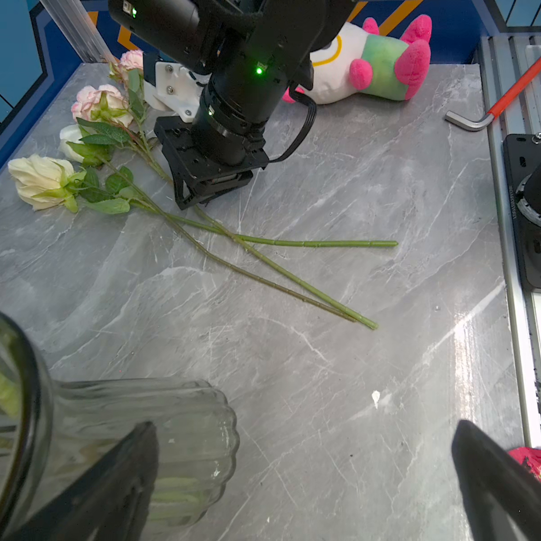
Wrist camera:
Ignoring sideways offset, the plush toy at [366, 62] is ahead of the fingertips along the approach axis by 15.5 inches.
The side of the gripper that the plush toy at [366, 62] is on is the right.
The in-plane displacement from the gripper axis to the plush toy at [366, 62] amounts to 3.3 inches to the right and 5.1 inches up.
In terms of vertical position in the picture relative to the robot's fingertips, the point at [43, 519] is further down.
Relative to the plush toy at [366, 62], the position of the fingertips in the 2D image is lower.
